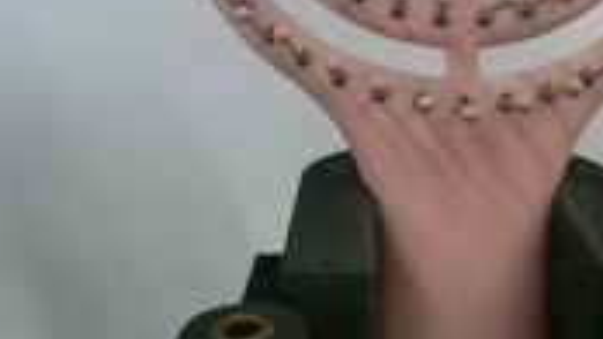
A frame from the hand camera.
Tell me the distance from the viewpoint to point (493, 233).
Approx. 9.1 cm.

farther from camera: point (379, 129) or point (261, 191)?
Point (261, 191).

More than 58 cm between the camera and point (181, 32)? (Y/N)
N.

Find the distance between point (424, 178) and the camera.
Approx. 9.2 cm.

